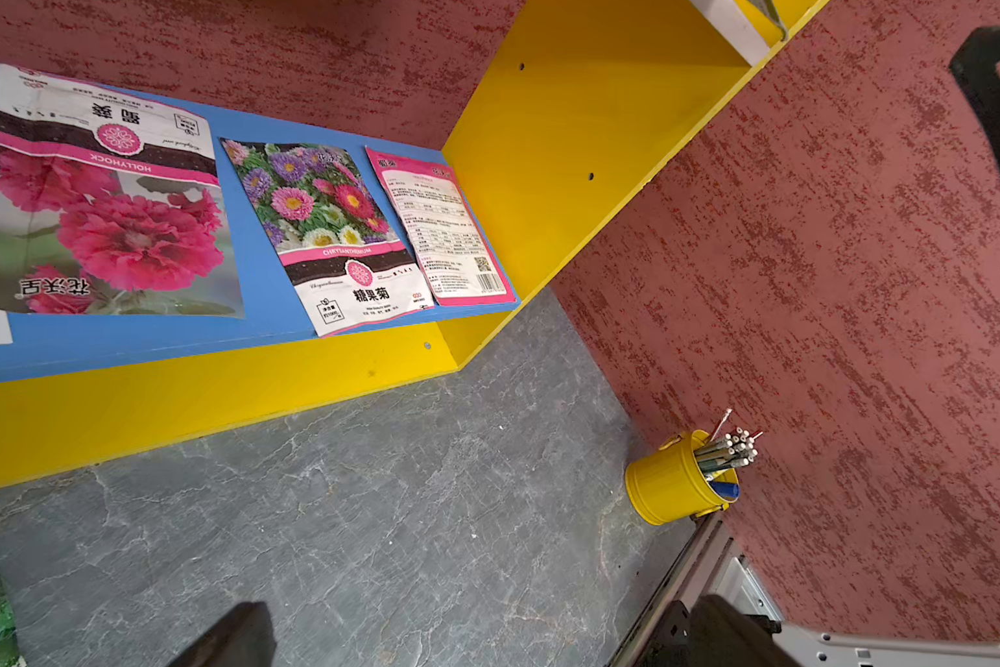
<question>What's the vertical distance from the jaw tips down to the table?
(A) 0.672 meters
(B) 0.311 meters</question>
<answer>B</answer>
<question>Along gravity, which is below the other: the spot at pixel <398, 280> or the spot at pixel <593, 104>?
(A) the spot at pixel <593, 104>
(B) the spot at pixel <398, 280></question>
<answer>B</answer>
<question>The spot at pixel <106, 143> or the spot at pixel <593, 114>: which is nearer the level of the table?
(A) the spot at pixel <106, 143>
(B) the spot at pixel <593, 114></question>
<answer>A</answer>
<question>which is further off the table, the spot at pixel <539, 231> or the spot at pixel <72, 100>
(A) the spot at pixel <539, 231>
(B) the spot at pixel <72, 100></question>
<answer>A</answer>
